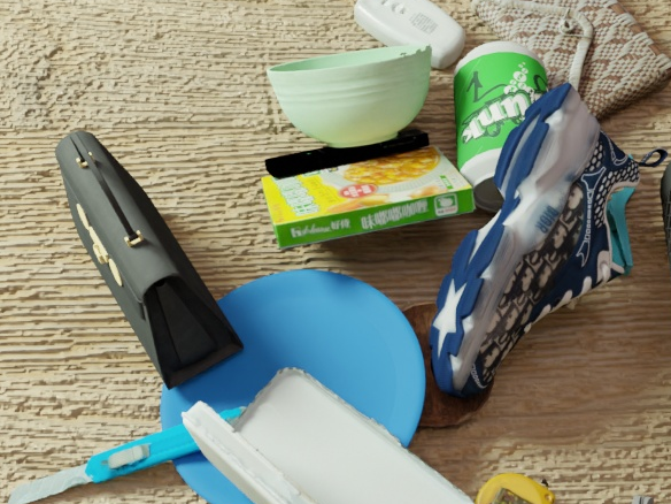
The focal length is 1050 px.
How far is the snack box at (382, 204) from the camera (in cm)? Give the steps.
Edges: (268, 214), (462, 176)
Actual span across the line of sight ~ 17.2 cm
Span in the image = sqrt((462 - 268)**2 + (214 - 176)**2) = 198 px
Depth = focal length * actual span / span in the image = 1050 * 17.2 / 198 = 91.2 cm
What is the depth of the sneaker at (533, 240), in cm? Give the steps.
Edges: (579, 95), (444, 393)
Actual span across the line of sight ~ 27.1 cm
Span in the image = sqrt((579 - 444)**2 + (393 - 95)**2) = 327 px
Depth = focal length * actual span / span in the image = 1050 * 27.1 / 327 = 87.0 cm
